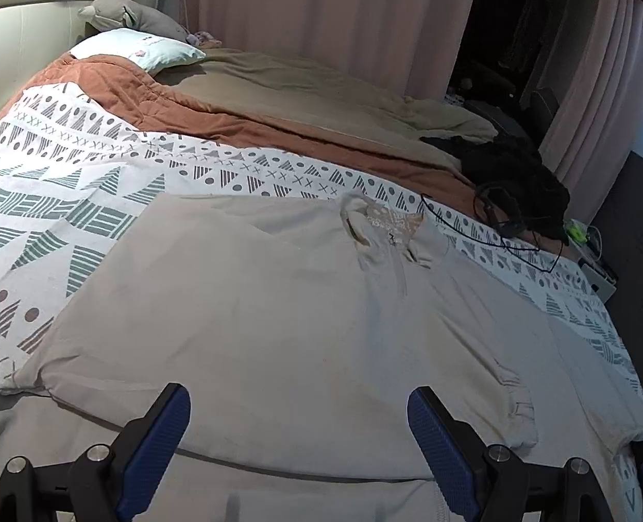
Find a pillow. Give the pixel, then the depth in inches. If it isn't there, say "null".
x=138, y=50, 22.4 inches
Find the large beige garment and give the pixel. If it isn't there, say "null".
x=277, y=315
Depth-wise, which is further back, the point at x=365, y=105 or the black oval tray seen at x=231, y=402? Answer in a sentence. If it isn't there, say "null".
null
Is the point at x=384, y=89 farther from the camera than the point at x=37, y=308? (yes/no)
Yes
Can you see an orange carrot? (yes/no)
No
